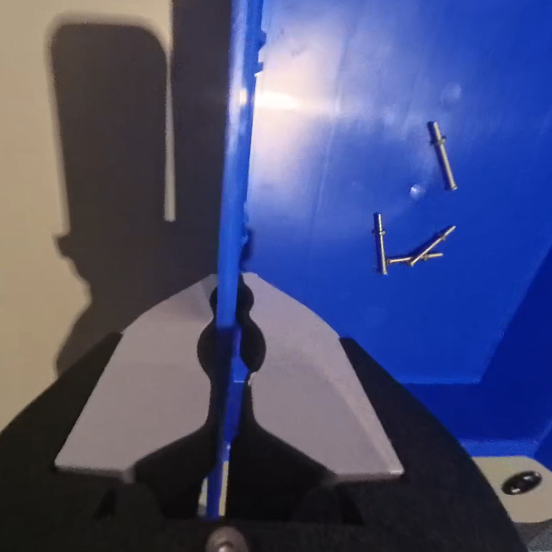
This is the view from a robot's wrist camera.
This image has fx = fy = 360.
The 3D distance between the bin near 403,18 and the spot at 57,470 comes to 199 millimeters.
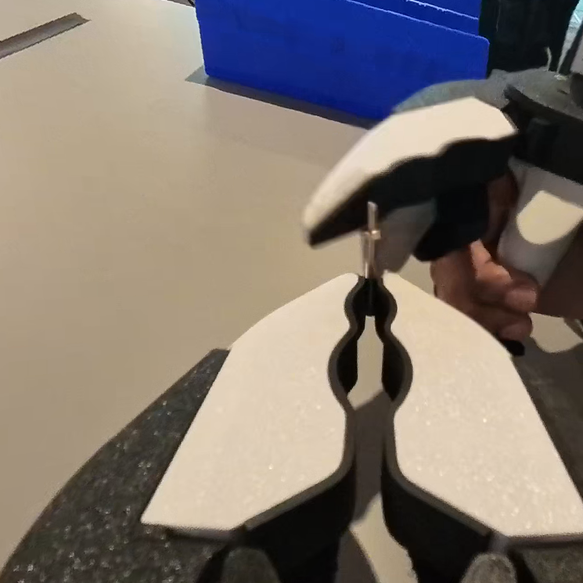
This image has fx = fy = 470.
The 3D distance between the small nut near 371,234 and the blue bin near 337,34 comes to 386 millimeters.
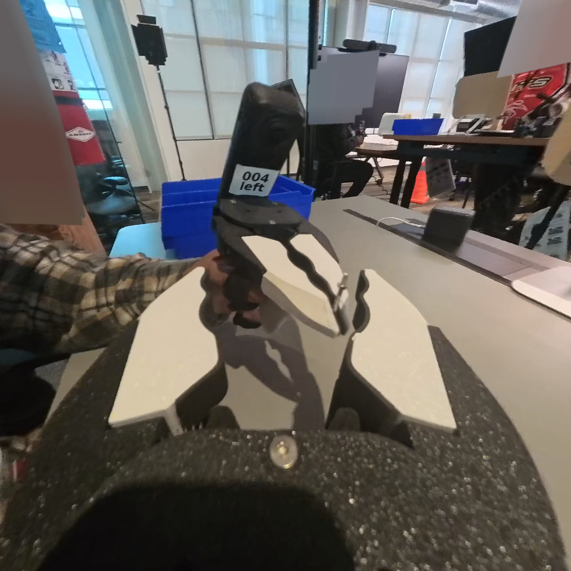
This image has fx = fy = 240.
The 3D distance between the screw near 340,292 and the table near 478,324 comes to 257 millimeters.
